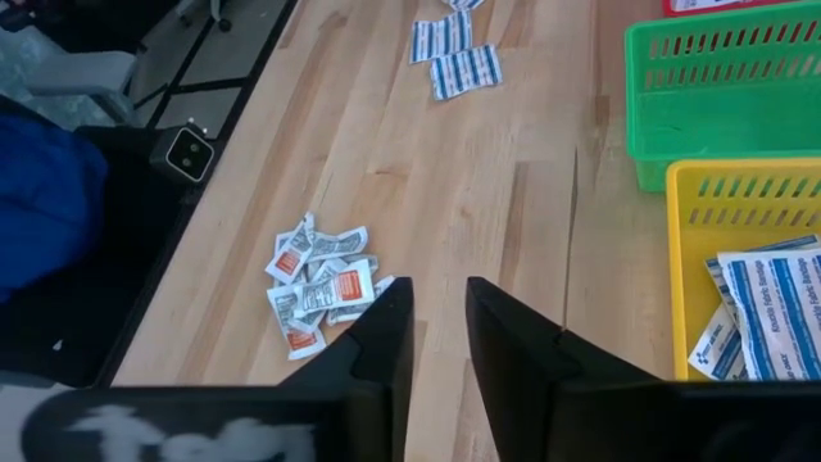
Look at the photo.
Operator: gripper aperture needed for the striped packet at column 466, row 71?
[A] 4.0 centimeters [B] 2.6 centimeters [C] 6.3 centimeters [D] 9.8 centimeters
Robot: C
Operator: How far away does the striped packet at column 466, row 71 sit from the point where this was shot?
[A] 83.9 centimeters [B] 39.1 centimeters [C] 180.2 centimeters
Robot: B
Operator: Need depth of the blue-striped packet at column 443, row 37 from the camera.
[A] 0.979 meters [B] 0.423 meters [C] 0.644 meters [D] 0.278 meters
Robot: B
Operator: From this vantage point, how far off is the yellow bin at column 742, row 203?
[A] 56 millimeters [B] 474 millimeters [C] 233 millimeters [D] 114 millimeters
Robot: C
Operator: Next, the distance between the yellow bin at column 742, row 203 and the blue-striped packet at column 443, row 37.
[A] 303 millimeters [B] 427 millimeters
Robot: A
